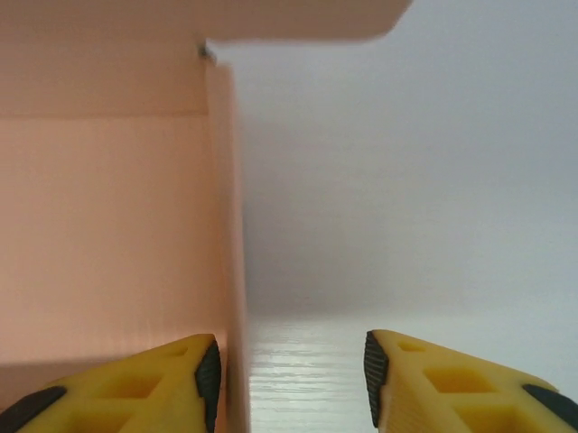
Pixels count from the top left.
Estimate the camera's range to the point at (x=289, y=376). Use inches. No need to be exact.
5 inches
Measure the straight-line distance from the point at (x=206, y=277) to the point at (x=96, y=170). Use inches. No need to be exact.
2 inches
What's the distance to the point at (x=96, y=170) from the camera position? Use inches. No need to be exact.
5 inches
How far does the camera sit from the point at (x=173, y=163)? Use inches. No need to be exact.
5 inches
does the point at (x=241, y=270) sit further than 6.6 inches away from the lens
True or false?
false
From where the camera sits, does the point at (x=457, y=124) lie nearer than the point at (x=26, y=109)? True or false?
false
